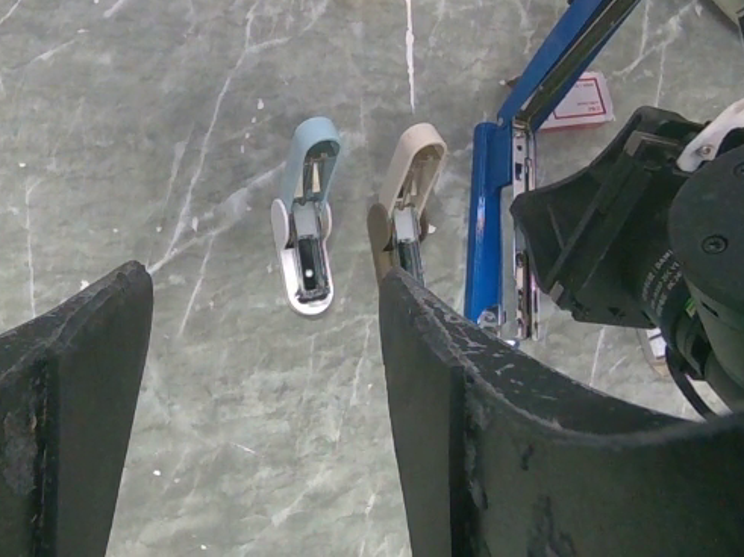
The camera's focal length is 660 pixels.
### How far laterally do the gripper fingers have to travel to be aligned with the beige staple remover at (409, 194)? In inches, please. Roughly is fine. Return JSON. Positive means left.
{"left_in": -3}

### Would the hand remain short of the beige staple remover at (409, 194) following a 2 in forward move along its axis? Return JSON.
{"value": true}

